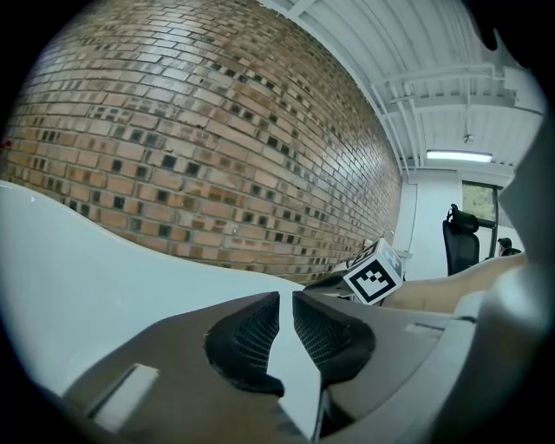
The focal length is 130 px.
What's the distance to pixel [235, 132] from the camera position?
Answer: Roughly 45.0 cm
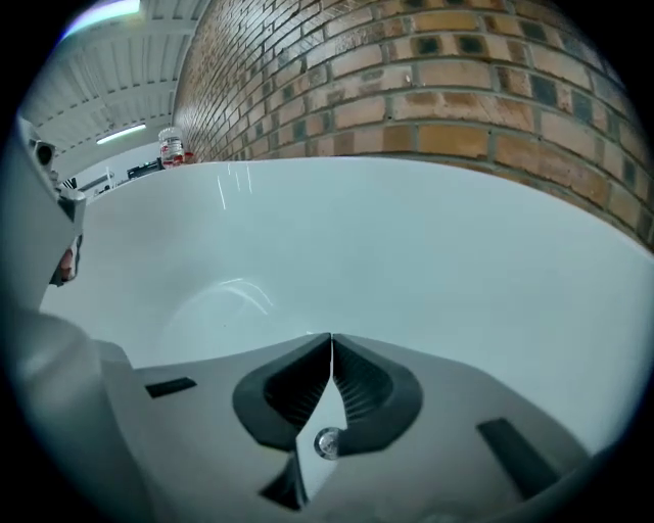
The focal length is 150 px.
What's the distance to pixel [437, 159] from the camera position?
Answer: Roughly 19.2 cm
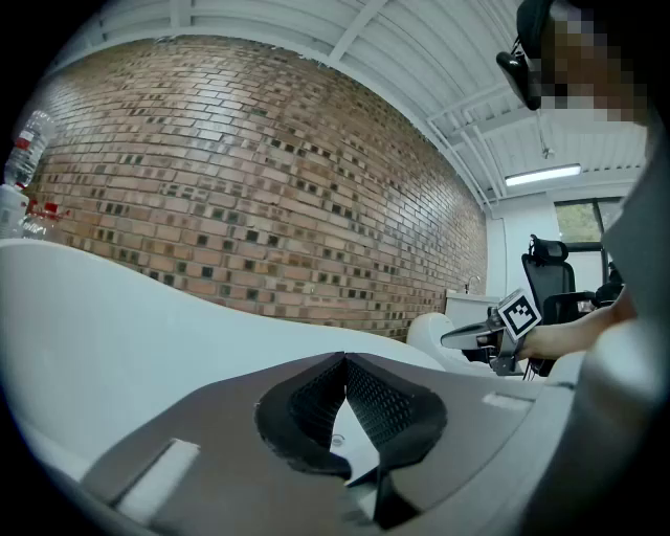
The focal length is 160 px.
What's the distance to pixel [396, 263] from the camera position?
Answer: Roughly 100.4 cm
